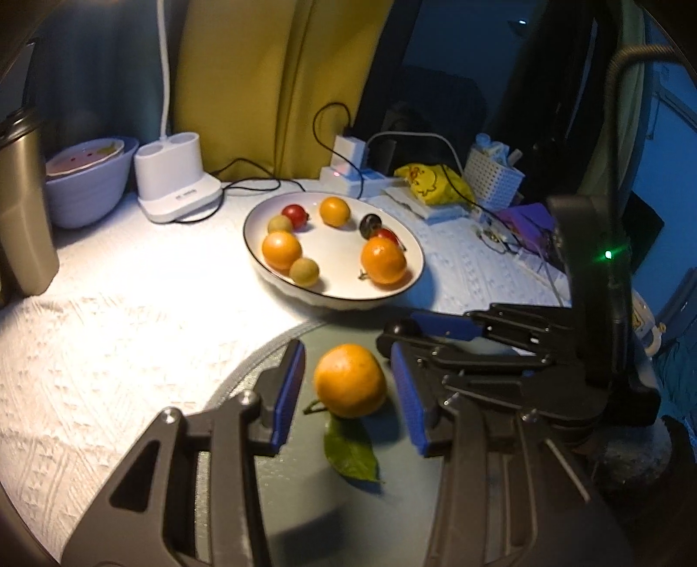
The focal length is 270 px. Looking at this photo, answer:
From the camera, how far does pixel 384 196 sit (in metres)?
0.425

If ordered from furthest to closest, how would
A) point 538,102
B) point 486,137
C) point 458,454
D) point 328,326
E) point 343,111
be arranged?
point 538,102
point 486,137
point 343,111
point 328,326
point 458,454

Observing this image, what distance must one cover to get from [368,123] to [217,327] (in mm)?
436

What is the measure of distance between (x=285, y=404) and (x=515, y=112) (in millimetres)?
1051

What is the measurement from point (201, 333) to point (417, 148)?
43.4 cm

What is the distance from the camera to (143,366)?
134 millimetres

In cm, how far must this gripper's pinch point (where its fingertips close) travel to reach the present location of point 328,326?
7.4

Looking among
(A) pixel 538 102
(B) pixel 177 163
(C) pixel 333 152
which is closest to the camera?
(B) pixel 177 163

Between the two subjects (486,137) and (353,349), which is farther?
(486,137)

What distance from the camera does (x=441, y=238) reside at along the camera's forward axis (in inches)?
14.29

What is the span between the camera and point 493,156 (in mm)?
420

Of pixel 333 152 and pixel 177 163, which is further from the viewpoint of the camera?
pixel 333 152

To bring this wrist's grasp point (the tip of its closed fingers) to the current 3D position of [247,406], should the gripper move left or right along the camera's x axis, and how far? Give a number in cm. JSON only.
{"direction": "left", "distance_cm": 3.0}

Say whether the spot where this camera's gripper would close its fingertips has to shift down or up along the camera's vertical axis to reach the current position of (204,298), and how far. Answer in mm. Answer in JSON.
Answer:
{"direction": "up", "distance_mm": 22}

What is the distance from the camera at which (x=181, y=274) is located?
20.2cm

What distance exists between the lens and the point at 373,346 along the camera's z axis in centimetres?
19.9

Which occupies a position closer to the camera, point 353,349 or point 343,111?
point 353,349

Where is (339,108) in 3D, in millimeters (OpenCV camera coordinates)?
(-11, -255, 334)

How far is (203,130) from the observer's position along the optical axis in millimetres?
280

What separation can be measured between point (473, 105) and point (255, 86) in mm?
583

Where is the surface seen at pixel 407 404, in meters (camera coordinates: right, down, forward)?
(0.022, 0.044, 0.088)

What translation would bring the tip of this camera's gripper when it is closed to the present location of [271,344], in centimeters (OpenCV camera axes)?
(-5.2, 0.9, 4.7)

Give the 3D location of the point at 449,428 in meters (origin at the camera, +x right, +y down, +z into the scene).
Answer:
(0.031, 0.044, 0.068)

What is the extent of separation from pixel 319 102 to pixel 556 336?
0.387 metres

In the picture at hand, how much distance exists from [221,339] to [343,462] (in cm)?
11.6

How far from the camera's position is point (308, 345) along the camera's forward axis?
0.607 feet

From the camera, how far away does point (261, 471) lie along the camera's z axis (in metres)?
0.113
